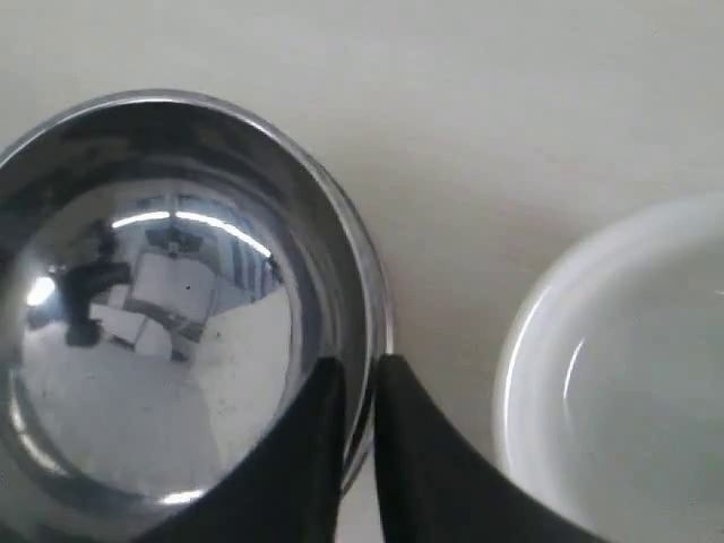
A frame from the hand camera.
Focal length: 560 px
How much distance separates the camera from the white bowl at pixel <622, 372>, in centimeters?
19.5 cm
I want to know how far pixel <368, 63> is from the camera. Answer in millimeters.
234 mm
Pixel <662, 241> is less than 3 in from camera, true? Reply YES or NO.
NO
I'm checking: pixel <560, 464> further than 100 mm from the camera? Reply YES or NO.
YES
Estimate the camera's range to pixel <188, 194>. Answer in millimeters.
166 mm
